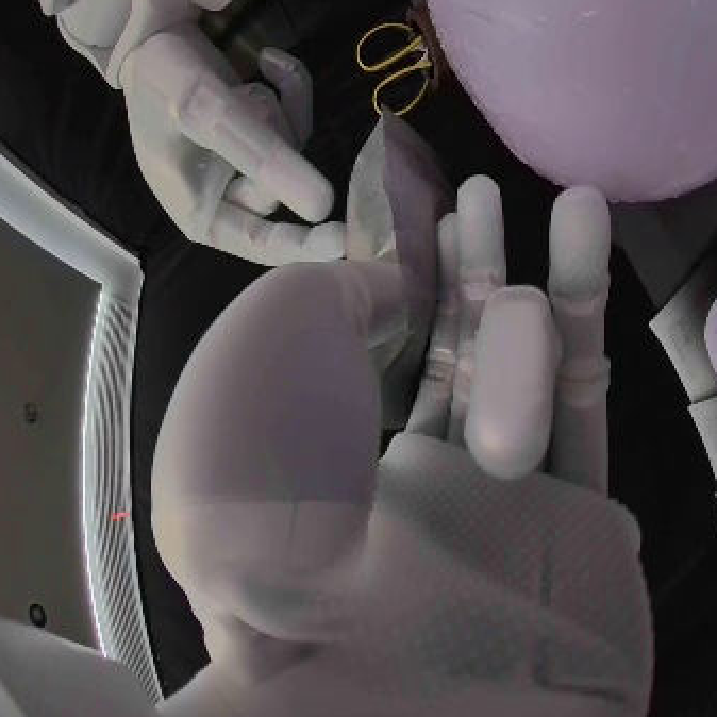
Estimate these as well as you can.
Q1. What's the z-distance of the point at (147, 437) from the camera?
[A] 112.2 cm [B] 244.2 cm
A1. [A] 112.2 cm

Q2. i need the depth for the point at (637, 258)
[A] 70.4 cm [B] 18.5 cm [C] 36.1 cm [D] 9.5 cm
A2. [B] 18.5 cm

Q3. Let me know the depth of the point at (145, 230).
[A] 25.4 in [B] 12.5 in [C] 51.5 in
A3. [C] 51.5 in

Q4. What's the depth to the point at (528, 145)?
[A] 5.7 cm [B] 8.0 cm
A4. [B] 8.0 cm

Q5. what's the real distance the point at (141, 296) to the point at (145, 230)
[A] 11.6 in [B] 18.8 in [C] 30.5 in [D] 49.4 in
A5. [A] 11.6 in

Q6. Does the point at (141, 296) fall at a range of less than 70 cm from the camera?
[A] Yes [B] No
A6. [B] No

